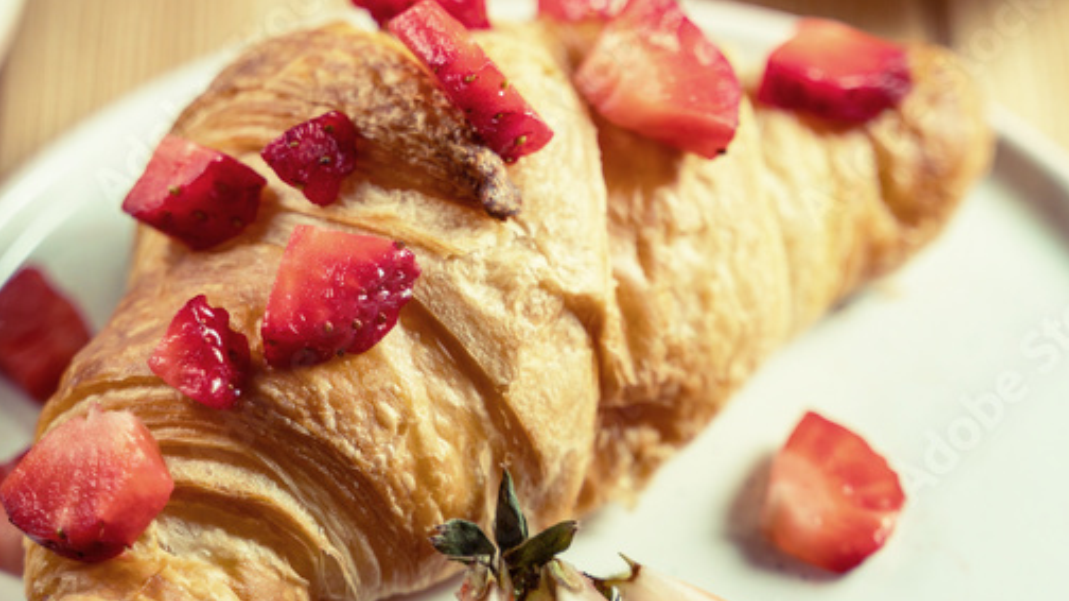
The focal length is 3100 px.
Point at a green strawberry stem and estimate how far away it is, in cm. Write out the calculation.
Location: (505, 544)
Edge pixels: (431, 534), (569, 546)
Size in pixels = √((569 - 431)² + (546 - 534)²) = 139 px
Actual size ≈ 1.9 cm
Depth = focal length · actual size / size in pixels = 3100 · 1.9 / 139 = 42.4 cm
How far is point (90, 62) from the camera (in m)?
0.558
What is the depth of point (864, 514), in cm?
44.3
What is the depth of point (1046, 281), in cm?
48.3
